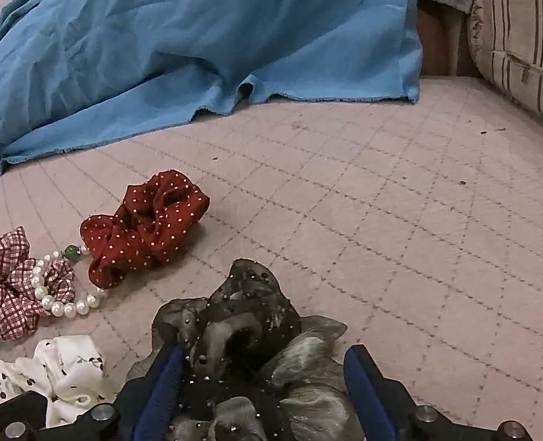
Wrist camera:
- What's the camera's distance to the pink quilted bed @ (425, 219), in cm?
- 20.1 cm
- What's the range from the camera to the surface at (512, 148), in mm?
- 266 mm
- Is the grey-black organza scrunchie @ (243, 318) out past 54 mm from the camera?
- yes
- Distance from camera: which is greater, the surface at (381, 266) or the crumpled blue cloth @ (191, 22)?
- the crumpled blue cloth @ (191, 22)
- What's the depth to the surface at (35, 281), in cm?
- 17.1 cm
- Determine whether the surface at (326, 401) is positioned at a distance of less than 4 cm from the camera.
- no
